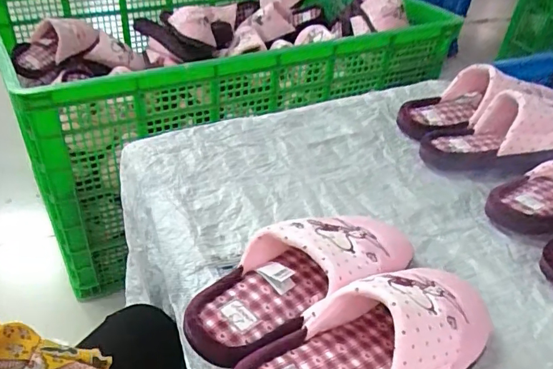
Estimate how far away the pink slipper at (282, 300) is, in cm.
46.8
